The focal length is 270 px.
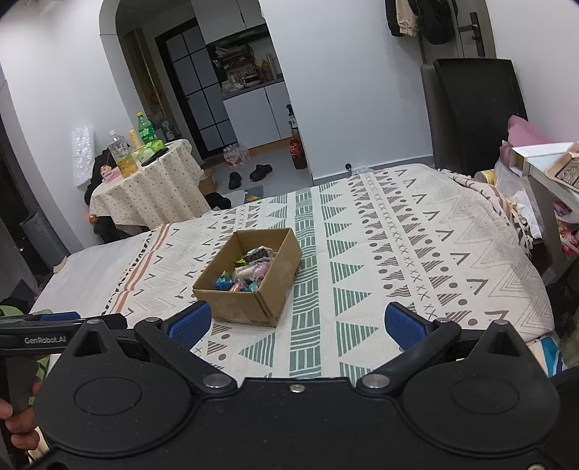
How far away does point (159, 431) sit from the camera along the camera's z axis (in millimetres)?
36

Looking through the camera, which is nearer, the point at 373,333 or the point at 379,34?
the point at 373,333

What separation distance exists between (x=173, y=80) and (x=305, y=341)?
143.13 inches

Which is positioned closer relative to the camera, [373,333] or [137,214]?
[373,333]

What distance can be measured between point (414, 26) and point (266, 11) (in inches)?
33.86

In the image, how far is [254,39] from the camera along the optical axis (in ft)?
8.136

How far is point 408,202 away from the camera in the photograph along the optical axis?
675 mm

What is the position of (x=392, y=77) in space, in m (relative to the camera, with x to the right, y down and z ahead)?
(0.604, -1.014, 1.412)

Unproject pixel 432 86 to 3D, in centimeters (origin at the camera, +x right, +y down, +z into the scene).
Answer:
(44.9, -50.1, 71.1)

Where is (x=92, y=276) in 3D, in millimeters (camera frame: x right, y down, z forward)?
(-849, 163, 879)

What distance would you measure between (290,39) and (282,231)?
4.516 feet

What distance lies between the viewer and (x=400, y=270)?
1.672 feet

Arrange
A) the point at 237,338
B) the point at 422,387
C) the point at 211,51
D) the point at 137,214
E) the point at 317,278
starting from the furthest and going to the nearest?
the point at 211,51 > the point at 137,214 > the point at 317,278 > the point at 237,338 > the point at 422,387

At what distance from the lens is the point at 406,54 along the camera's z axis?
1.304m

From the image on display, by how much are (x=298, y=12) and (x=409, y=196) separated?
1358mm

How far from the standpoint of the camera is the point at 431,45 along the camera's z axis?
1.130 meters

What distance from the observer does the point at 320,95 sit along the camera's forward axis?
1.522 m

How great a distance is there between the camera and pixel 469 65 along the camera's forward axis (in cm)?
60.7

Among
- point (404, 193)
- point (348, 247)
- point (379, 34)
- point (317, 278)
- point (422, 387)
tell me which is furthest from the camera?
point (379, 34)

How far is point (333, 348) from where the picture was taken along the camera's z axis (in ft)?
1.361

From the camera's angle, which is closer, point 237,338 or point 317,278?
point 237,338

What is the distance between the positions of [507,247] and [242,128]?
2875 mm

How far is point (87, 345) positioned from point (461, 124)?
92.5 centimetres
